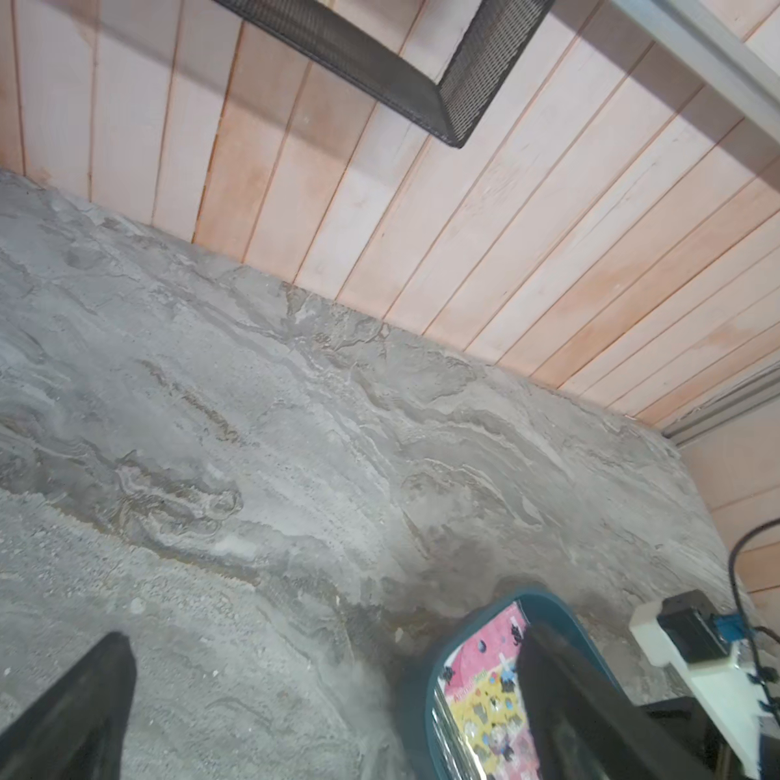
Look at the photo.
In this wrist-cam shot, is the box @ 421,703 on the left or the right side of the fingers? Answer: right
In the wrist camera, up or down from the end effector centerline, how far is the box @ 421,703 (centimetres)? Answer: 22 centimetres down
How far forward must the end effector still travel before its fingertips draw level with the box @ 421,703 (centimetres)? Answer: about 12 centimetres
